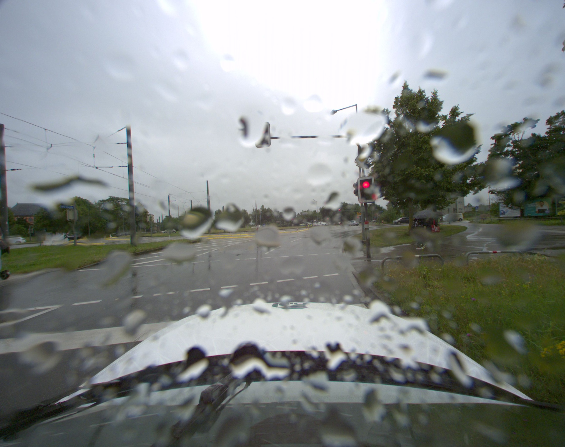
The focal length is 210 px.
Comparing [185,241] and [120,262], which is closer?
[120,262]

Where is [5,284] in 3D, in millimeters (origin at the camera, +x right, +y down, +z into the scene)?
(-8063, 1761, 6074)

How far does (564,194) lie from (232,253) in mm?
45097

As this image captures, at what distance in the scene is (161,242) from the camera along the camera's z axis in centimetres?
1572

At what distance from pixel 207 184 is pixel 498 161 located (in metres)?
49.9

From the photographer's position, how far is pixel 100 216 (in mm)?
76957

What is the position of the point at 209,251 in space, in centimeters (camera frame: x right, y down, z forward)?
(-412, 157, 1133)

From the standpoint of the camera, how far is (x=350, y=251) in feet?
35.0

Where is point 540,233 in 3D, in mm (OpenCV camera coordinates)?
(15509, 688, 12924)

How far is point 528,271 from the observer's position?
14.3 ft

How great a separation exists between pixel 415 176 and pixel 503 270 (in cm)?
1323

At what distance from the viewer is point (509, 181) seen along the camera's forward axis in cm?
3809

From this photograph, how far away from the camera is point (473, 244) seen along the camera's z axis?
10153mm

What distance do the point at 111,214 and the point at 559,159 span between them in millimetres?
107916

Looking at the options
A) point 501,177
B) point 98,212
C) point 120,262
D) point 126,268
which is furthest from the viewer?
point 98,212

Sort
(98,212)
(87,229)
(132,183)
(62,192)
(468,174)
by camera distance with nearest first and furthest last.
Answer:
(132,183), (468,174), (62,192), (87,229), (98,212)

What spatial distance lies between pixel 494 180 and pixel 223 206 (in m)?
44.9

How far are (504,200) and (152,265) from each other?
55.4m

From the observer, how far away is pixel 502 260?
4.96 m

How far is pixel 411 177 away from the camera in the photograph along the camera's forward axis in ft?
46.6

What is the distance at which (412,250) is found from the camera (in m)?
9.50

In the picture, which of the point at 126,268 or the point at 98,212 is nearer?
the point at 126,268

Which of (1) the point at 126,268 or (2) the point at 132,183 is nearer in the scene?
(1) the point at 126,268
